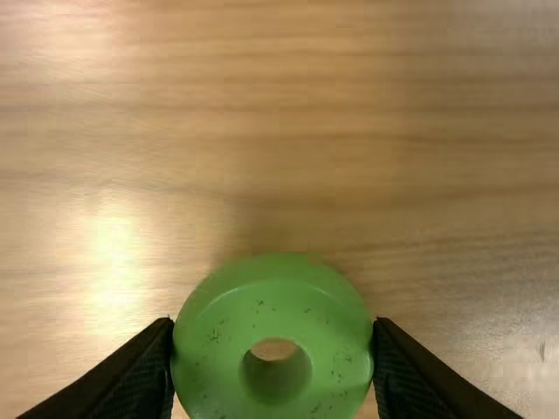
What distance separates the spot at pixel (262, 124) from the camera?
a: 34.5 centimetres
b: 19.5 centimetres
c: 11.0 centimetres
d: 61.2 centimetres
c
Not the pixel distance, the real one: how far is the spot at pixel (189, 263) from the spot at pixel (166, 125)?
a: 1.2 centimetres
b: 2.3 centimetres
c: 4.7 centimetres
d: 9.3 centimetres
c
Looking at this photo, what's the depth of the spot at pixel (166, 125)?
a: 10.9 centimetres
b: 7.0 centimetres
a
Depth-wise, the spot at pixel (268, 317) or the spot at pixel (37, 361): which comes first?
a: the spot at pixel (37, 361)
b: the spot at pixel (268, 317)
b
